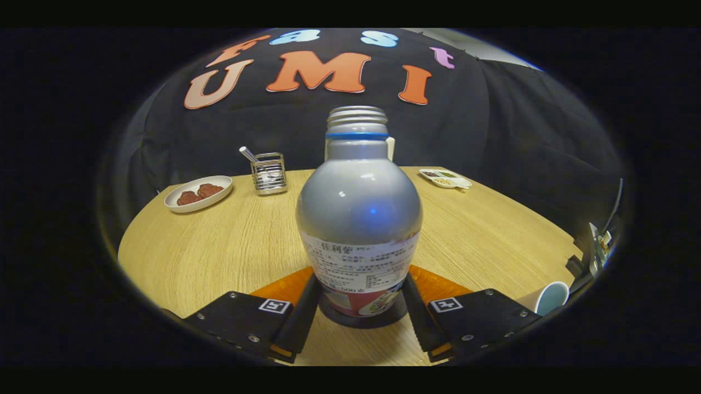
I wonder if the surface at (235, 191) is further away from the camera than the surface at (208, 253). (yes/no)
yes
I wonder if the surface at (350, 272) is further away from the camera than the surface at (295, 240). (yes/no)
no
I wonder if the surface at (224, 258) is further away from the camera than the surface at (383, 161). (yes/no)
yes
